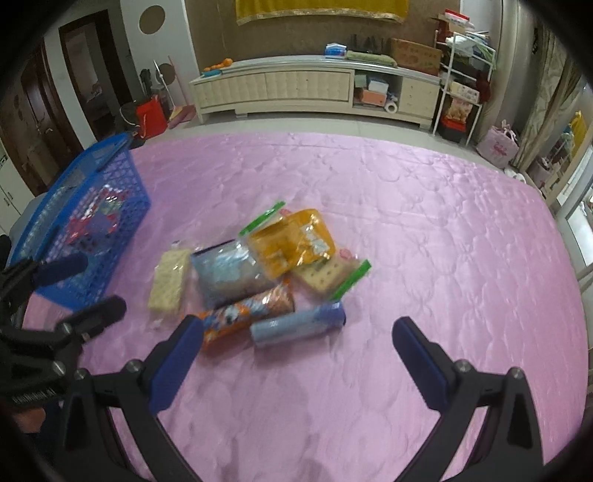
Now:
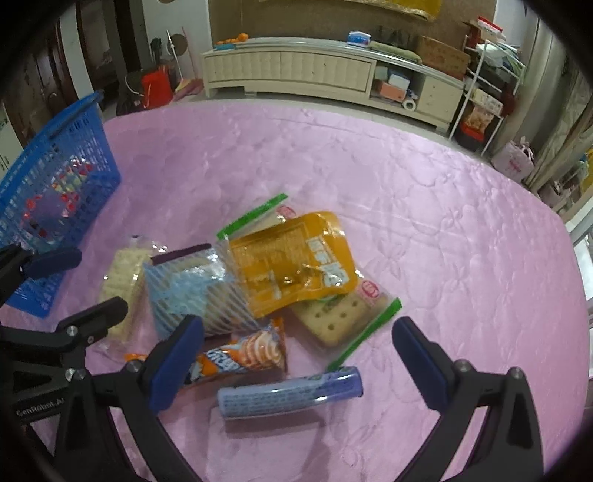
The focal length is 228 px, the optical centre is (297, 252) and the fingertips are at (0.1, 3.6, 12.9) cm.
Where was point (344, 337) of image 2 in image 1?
[331, 286]
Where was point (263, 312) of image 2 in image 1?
[275, 275]
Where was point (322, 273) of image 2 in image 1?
[311, 246]
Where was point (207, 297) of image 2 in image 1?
[239, 270]
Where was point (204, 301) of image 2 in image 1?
[237, 272]
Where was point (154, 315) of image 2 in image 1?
[201, 288]
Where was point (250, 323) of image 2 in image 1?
[268, 283]
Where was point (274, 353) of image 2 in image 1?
[285, 299]
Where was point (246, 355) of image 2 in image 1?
[267, 300]
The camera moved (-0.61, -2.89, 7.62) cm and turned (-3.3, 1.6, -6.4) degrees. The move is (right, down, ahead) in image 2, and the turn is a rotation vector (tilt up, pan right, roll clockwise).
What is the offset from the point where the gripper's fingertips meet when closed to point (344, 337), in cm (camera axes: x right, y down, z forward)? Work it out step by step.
In image 1: (331, 286)
Lens distortion: small
Without the rotation = (331, 286) rotated by (3.3, -1.6, 6.4) degrees = (321, 276)
Disparity in y = 276 - 337 = -61 px
Pixels from centre = 276 - 252 = 24 px
Depth = (focal length × move down - pixels from centre × move ahead) / disparity = (228 × (-2.89) - 24 × 7.62) / (-61) = (-658.92 - 182.88) / (-61) = -841.8 / (-61) = 13.8 cm
Right of the camera ≈ 3.0 cm
Down from the camera ≈ 5.5 cm
From the fingertips = (right, down, depth) - fingertips = (3.0, 5.5, 13.8) - (0.1, 3.6, 12.9) = (2.9, 1.9, 0.9) cm
Between the fingers? no
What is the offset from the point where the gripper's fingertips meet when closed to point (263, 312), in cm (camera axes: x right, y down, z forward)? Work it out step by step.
In image 1: (275, 275)
Lens distortion: small
Without the rotation = (275, 275) rotated by (3.3, -1.6, 6.4) degrees = (267, 259)
Disparity in y = 259 - 312 = -53 px
Pixels from centre = 259 - 252 = 7 px
Depth = (focal length × move down - pixels from centre × move ahead) / disparity = (228 × (-2.89) - 7 × 7.62) / (-53) = (-658.92 - 53.34) / (-53) = -712.26 / (-53) = 13.4 cm
Right of the camera = (x - centre x) × depth / focal length = (263 - 297) × 13.4 / 228 = -2.0 cm
Down from the camera = (y - centre y) × depth / focal length = (312 - 252) × 13.4 / 228 = 3.5 cm
From the fingertips = (right, down, depth) - fingertips = (-2.0, 3.5, 13.4) - (0.1, 3.6, 12.9) = (-2.1, -0.1, 0.5) cm
Between the fingers? maybe
